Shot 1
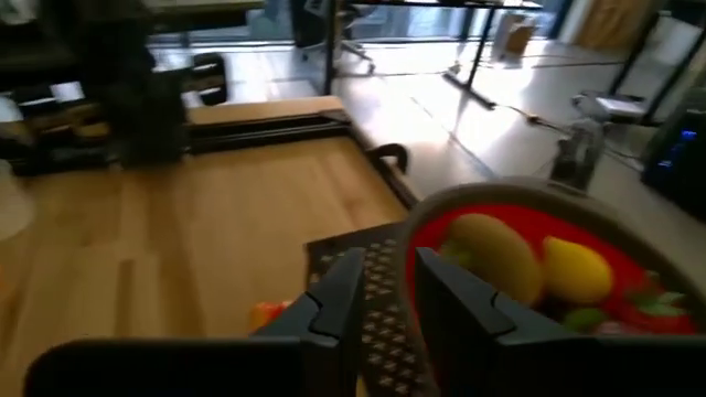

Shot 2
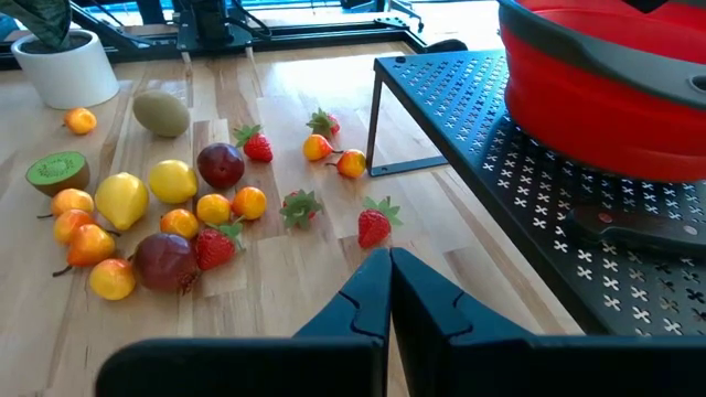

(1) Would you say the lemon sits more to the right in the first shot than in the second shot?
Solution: yes
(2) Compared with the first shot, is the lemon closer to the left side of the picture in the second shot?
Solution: yes
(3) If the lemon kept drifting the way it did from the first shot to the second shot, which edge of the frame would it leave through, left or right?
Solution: left
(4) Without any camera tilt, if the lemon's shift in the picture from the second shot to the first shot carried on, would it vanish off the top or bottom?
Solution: bottom
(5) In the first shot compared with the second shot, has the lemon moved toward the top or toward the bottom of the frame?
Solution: toward the bottom
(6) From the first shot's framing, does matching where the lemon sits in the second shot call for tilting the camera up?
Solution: no
